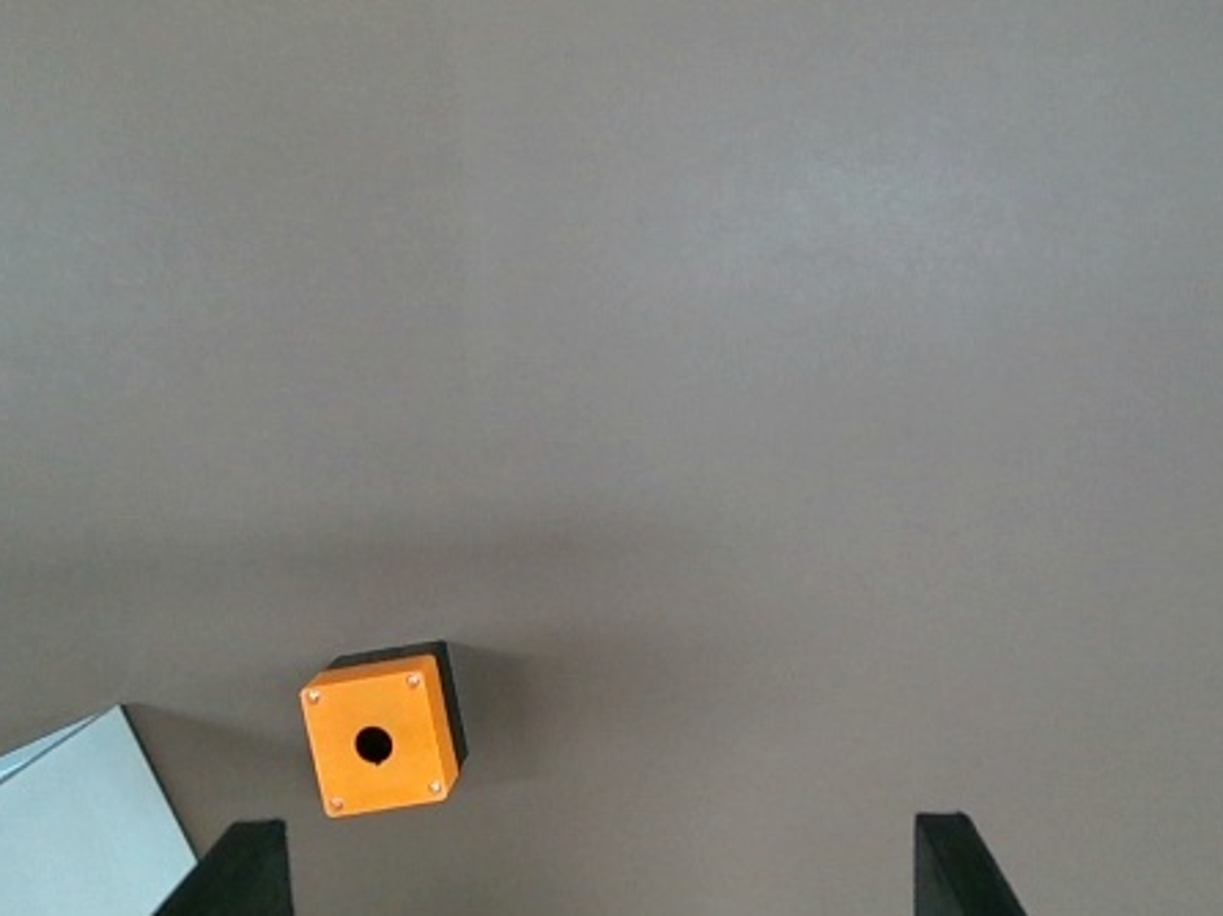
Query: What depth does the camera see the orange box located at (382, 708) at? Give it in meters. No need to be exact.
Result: 0.60 meters
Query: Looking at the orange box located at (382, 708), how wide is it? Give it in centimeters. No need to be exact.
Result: 8 centimeters
